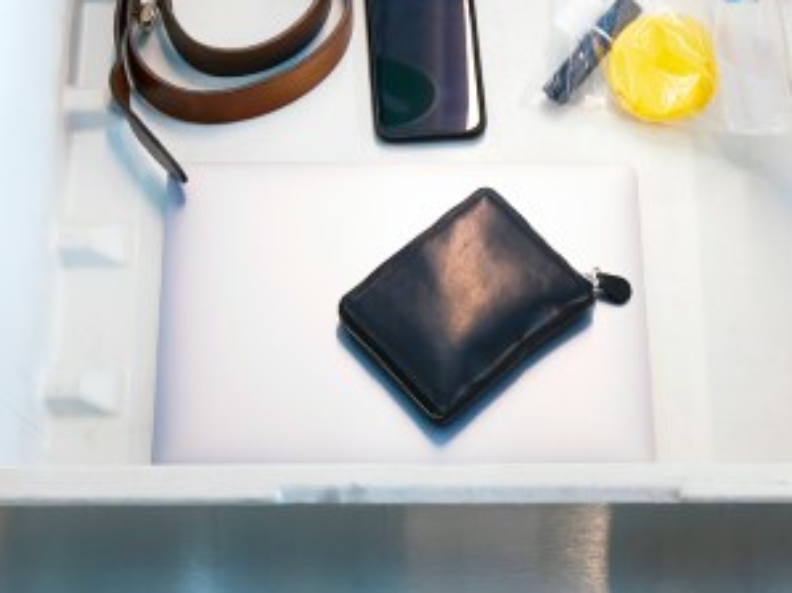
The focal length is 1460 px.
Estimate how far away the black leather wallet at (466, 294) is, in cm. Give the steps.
Opposite edges: (428, 427), (622, 277)
Physical size ≈ 14.6 cm
Size in the image = √((622 - 428)² + (427 - 277)²) = 245 px
Depth = focal length × physical size / size in the image = 1460 × 14.6 / 245 = 87.0 cm
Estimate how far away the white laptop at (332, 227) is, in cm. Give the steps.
Opposite edges: (159, 312), (644, 312)
Physical size ≈ 29.2 cm
Size in the image = 644 - 159 = 485 px
Depth = focal length × physical size / size in the image = 1460 × 29.2 / 485 = 87.9 cm
